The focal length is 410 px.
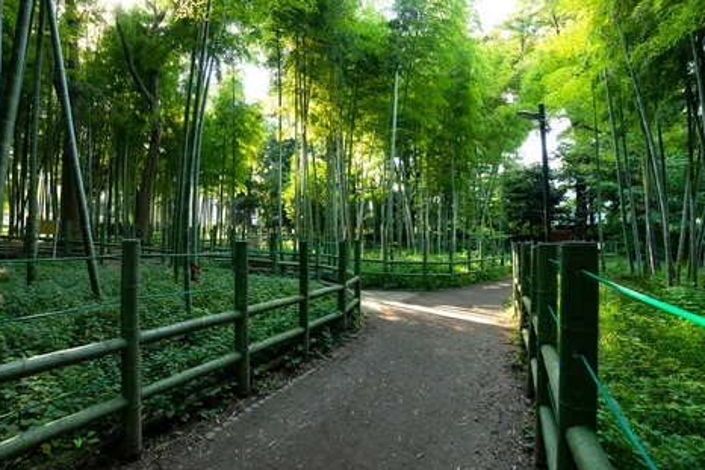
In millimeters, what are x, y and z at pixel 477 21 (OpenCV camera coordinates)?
(3425, -5930, 11443)

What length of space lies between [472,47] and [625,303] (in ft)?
23.2

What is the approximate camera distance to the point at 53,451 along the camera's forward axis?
204cm

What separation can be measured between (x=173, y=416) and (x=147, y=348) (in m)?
0.81

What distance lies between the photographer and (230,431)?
2.59m

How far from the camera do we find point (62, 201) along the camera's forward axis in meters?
9.96

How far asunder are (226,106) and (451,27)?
7.50 metres

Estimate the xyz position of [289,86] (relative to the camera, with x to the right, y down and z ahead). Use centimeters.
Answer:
(-137, -320, 866)

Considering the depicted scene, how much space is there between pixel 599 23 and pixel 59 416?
22.8ft

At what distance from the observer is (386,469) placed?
229 centimetres

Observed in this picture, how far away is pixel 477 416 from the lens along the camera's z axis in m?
2.95

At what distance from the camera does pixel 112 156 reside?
11.7m

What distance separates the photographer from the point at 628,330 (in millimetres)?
4080

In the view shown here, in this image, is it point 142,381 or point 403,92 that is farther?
point 403,92

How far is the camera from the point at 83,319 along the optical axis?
3.67m

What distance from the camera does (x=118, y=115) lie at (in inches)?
350

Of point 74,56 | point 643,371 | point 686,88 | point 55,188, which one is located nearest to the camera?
point 643,371

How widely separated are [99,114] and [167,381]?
880cm

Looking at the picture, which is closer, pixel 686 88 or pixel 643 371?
pixel 643 371

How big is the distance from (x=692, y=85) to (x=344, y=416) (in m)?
6.38

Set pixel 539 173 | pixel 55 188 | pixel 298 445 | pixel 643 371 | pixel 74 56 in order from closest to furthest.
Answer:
pixel 298 445 < pixel 643 371 < pixel 74 56 < pixel 55 188 < pixel 539 173

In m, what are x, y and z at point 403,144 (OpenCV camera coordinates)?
(1.44, -2.67, 12.04)

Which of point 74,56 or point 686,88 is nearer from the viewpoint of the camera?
point 686,88
